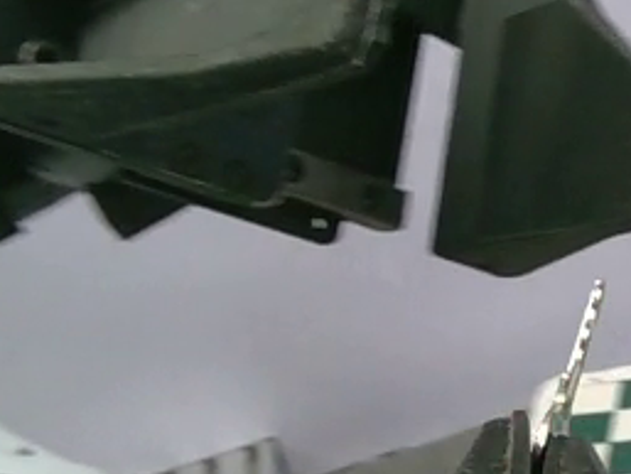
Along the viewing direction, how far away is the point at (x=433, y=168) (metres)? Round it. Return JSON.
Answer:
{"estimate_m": 0.73}
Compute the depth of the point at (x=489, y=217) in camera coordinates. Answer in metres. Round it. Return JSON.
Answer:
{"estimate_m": 0.21}
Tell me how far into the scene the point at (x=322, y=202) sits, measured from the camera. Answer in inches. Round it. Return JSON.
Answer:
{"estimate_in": 9}
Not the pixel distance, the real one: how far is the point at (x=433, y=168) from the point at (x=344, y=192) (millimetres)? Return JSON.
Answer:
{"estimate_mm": 502}
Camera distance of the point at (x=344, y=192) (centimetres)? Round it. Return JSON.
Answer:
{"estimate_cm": 23}
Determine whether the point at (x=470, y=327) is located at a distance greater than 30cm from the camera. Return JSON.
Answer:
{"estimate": true}
